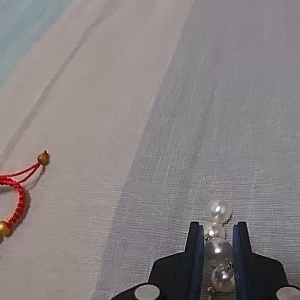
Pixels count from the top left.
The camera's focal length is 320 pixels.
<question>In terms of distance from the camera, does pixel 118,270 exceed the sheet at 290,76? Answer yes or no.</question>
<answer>No.</answer>
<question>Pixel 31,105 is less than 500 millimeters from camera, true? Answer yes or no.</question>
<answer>Yes.</answer>
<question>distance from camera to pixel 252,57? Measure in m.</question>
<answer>0.201 meters.</answer>
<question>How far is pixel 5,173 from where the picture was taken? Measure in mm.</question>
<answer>190 millimeters.</answer>
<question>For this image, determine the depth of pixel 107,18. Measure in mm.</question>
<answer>274 millimeters.</answer>
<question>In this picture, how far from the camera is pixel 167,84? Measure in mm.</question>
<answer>201 millimeters.</answer>
